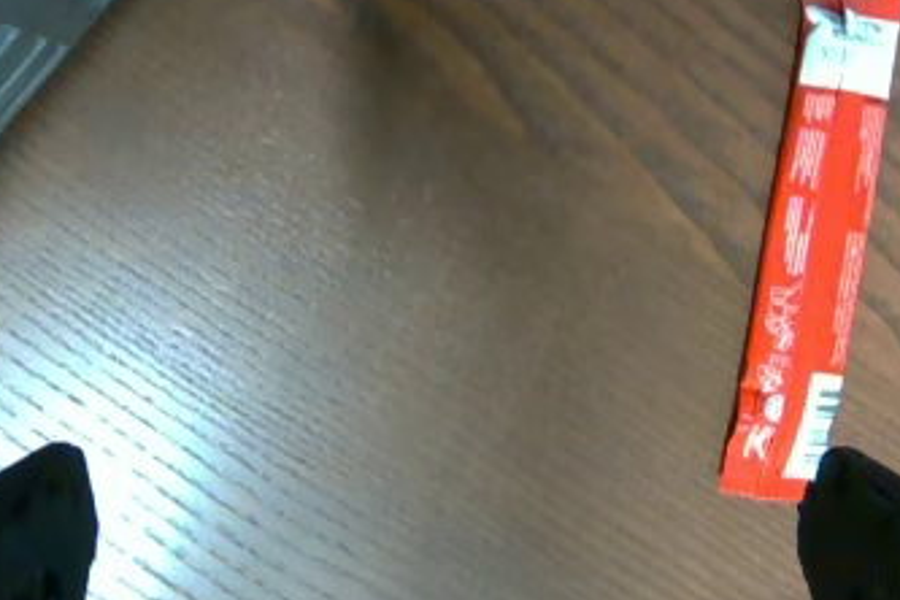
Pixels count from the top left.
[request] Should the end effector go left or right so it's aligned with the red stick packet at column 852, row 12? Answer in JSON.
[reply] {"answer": "right"}
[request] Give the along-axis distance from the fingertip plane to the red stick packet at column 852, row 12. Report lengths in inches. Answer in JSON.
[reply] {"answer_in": 7.4}
